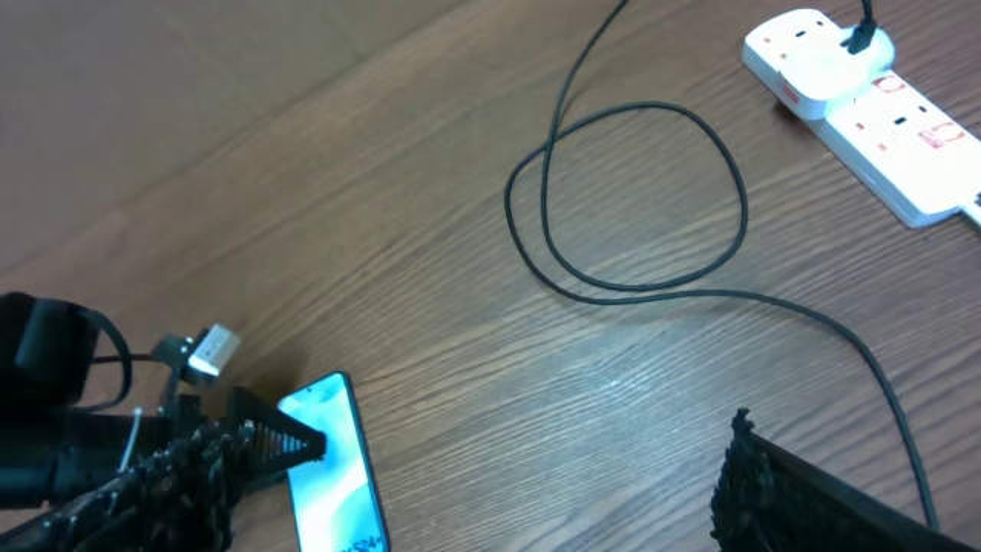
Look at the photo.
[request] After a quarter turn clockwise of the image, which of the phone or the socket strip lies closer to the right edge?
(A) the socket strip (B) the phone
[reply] A
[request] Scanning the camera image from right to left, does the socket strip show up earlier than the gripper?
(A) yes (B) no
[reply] A
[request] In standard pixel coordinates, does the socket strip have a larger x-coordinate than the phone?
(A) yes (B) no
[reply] A
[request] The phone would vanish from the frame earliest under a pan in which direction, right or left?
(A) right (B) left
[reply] A
